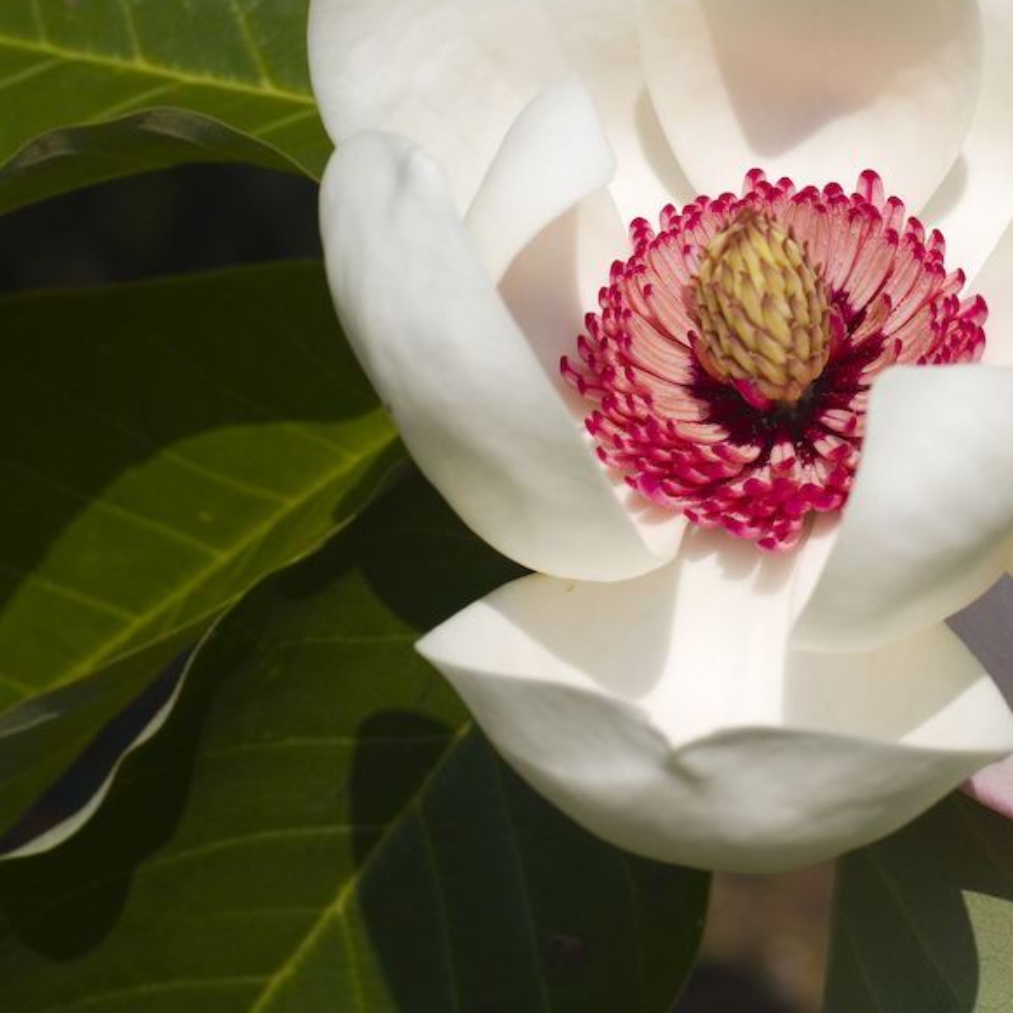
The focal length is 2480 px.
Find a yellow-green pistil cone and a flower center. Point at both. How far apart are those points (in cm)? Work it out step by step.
Yellow-green pistil cone: at (761, 310), depth ≈ 21.4 cm
Flower center: at (761, 347), depth ≈ 21.6 cm
Difference across the image ≈ 0.3 cm
Depth difference = 21.6 − 21.4 = 0.2 cm
Distance = √(difference across the image² + depth difference²) = √(0.3² + 0.2²) = 0.4 cm
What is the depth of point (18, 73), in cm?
22.3
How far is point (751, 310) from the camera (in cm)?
21.4
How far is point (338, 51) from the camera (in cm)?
20.1
